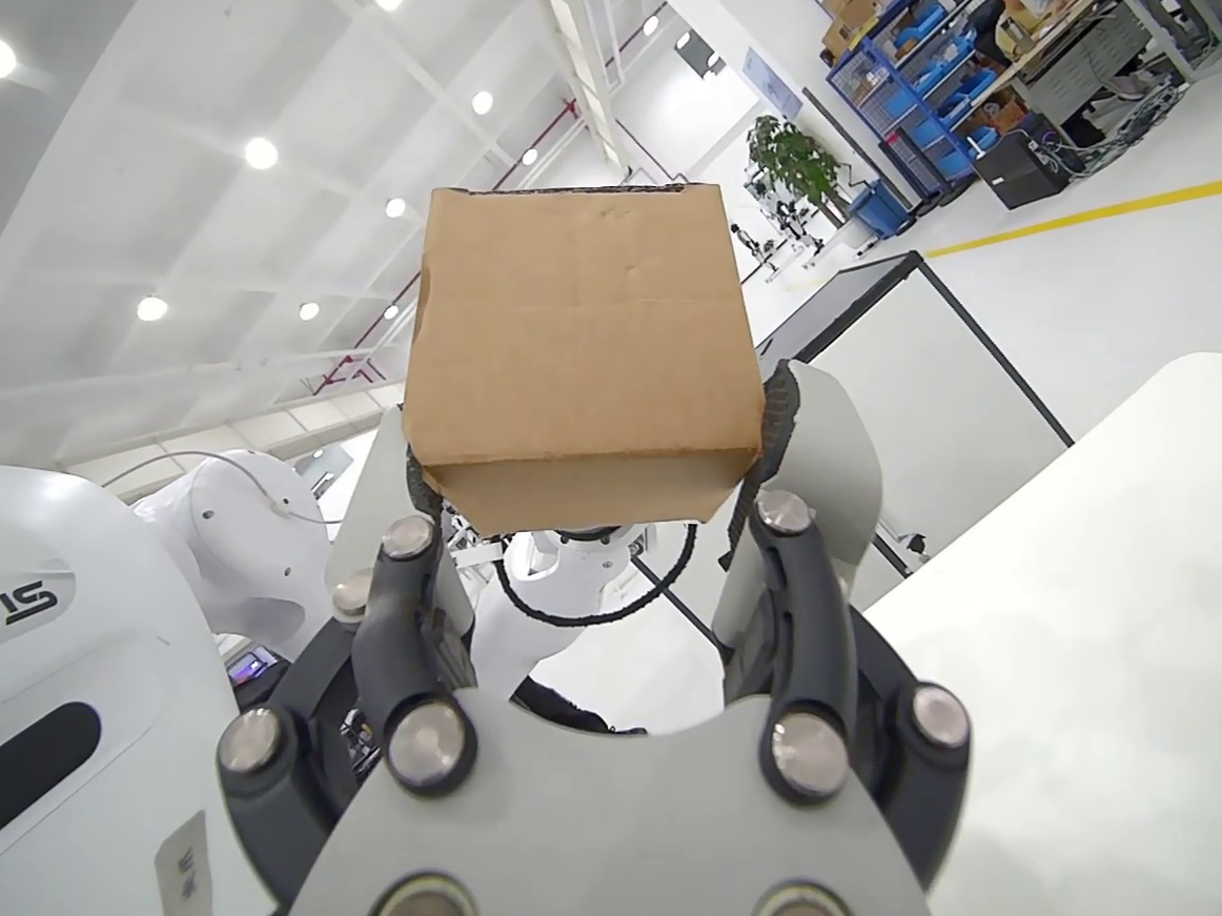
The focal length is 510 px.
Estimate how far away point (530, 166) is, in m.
6.738
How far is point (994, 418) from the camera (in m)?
0.868
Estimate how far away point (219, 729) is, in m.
0.235
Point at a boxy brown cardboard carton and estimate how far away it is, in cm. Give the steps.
Position in the image: (582, 374)
Edges: (409, 363), (754, 357)
Size in the image = sqrt((754 - 409)**2 + (363 - 357)**2) = 345 px
Actual size ~ 7.9 cm
Distance = focal length * actual size / size in the image = 510 * 7.9 / 345 = 11.7 cm
